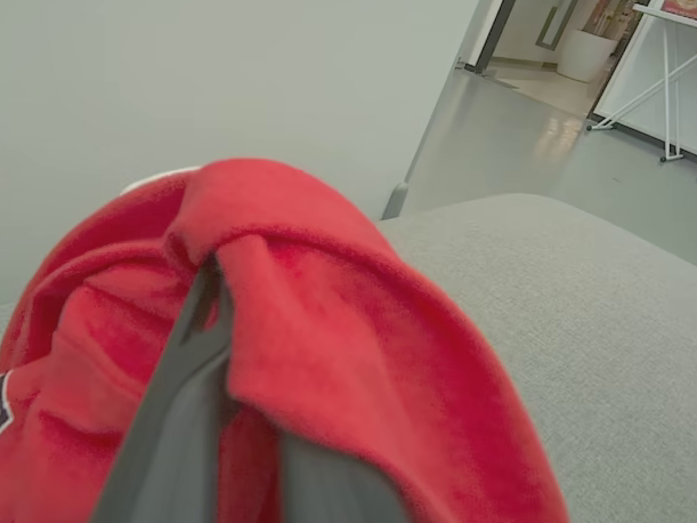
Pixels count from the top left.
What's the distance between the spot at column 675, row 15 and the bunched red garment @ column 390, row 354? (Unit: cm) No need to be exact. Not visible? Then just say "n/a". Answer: My estimate is 379 cm.
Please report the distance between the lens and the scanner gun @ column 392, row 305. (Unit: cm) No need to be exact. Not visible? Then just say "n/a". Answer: n/a
